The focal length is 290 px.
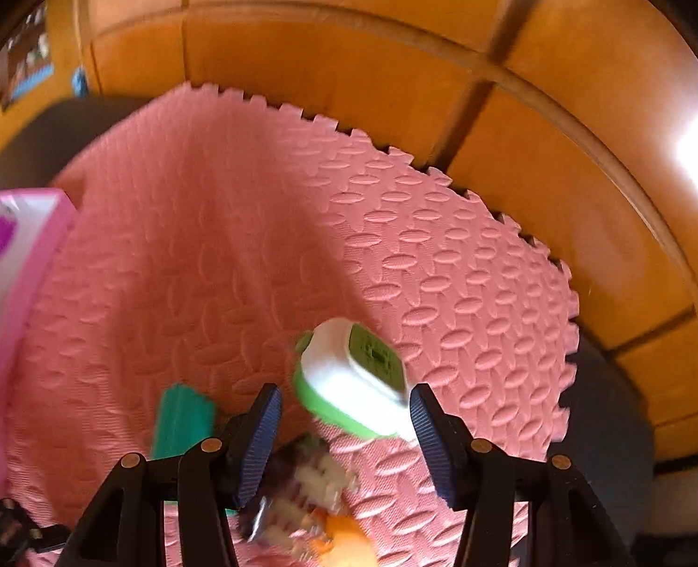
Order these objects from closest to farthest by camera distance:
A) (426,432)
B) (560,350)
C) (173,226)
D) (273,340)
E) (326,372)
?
(426,432) → (326,372) → (273,340) → (173,226) → (560,350)

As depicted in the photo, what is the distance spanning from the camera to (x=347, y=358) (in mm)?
109

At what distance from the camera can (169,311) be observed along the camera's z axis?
16.1 cm

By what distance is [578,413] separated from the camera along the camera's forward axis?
19.7 centimetres

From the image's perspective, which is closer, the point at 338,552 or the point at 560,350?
the point at 338,552

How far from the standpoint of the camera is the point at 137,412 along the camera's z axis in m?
0.13

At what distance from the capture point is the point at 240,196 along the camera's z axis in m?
0.21

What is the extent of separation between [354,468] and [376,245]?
15.5cm

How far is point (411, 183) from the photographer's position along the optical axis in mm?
259

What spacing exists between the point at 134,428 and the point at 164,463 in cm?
9.9

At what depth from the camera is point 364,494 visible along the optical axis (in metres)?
0.14

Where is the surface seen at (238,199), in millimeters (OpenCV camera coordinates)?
(-87, -68, 211)

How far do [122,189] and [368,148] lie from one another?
245 millimetres

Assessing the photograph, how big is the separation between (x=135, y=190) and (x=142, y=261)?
3.35 inches

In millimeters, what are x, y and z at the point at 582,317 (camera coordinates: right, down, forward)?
(328, 38, 305)

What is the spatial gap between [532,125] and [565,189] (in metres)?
0.07

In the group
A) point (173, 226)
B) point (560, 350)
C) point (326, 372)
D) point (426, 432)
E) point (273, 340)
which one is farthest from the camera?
point (560, 350)

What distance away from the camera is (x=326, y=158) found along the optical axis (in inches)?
9.95

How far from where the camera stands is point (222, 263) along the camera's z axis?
0.18m

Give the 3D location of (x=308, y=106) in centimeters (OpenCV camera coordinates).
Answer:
(-4.7, -20.9, 29.1)

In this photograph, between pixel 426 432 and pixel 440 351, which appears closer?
pixel 426 432

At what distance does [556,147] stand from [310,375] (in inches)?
10.93
